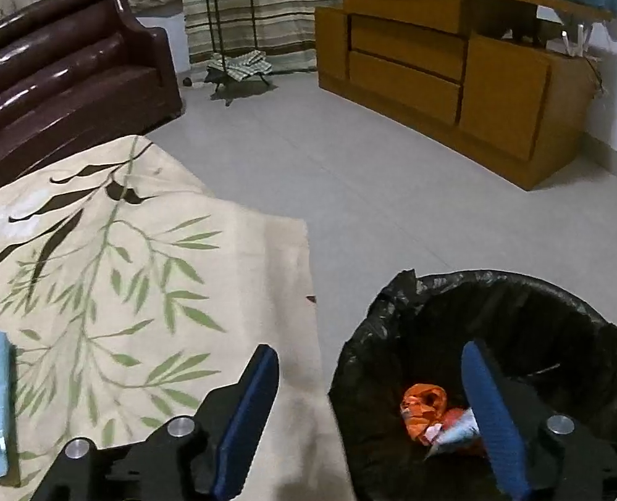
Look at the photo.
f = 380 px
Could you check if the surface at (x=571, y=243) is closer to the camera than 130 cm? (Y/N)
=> Y.
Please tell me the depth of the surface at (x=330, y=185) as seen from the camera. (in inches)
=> About 51.5 in.
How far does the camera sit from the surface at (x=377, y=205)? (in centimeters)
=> About 119.9 cm.
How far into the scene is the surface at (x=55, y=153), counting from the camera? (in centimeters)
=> About 147.2 cm.
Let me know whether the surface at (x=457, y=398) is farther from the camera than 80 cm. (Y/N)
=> N.
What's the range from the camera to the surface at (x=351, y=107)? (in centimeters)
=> About 179.6 cm.
